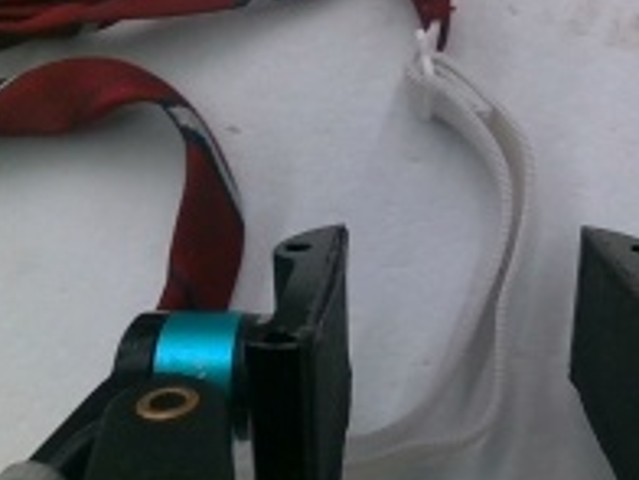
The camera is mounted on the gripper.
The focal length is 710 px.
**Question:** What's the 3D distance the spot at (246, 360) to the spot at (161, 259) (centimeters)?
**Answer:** 6.7 centimeters

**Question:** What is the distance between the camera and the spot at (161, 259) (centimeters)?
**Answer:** 13.5 centimeters

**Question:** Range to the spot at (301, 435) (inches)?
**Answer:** 2.8 inches

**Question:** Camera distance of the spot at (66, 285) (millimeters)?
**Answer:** 139 millimeters

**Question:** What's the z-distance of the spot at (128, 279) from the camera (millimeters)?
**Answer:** 136 millimeters

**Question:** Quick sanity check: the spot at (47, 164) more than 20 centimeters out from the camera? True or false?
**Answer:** false

